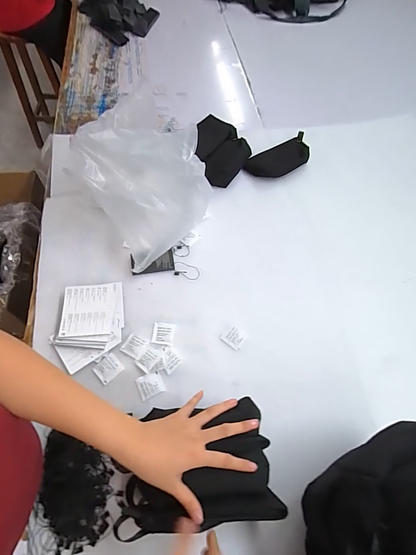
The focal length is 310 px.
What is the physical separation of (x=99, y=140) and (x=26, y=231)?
1.413 feet

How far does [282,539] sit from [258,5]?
6.369 feet

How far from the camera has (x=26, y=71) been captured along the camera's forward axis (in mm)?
1657

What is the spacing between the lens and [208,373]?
0.564 meters

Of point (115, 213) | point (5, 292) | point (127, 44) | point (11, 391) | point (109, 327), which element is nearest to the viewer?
point (11, 391)

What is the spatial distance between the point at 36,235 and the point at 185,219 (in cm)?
49.1

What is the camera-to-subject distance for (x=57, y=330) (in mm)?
562

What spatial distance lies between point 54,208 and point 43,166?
567 millimetres

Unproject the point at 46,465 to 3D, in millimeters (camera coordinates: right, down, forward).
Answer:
(-236, 275, 452)

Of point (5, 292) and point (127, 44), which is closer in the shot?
point (5, 292)

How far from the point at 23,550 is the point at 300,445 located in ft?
1.399

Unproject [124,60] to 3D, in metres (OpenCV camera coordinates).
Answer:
(-0.286, -0.746, 1.061)

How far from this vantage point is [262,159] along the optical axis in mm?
837

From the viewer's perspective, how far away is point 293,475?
48.1cm

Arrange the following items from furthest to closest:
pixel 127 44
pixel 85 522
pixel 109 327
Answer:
pixel 127 44
pixel 109 327
pixel 85 522

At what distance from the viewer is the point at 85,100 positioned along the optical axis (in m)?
0.938

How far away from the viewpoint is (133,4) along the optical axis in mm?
1281

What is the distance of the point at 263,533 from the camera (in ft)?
1.508

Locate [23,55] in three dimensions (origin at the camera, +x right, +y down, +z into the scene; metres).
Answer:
(-0.935, -1.128, 1.567)

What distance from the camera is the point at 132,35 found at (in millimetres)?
1190

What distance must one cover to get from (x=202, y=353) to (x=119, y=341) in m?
0.157

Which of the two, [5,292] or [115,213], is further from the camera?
[5,292]

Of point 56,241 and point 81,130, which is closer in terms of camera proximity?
point 81,130
